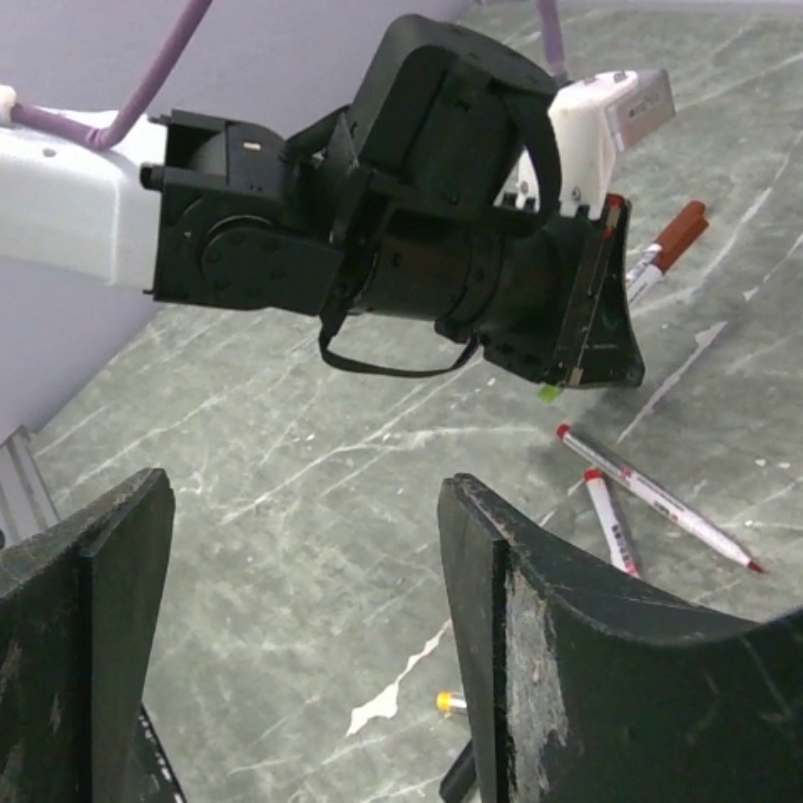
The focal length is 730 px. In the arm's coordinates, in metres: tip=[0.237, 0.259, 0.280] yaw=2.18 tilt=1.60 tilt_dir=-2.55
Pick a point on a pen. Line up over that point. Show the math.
Pen: at (633, 480)
Spot straight below the gripper: (612, 790)
Offset right in the image ≈ 0.049 m
Offset up in the image ≈ 0.146 m
Image right, in the arm's axes = (cos(yaw), sin(yaw)) = (cos(2.18), sin(2.18)) = (-0.572, 0.820)
Image up, in the arm's axes = (-sin(yaw), cos(yaw)) = (-0.820, -0.572)
Move = offset right × image right + offset up × image up = 0.049 × (-0.572, 0.820) + 0.146 × (-0.820, -0.572) = (-0.148, -0.043) m
Goal = tip + move = (0.237, 0.259) + (-0.148, -0.043) = (0.089, 0.216) m
Length of the move = √((-0.148)² + (-0.043)²) = 0.154 m
Already lined up (within 0.02 m)? 0.154 ≥ 0.02, so no
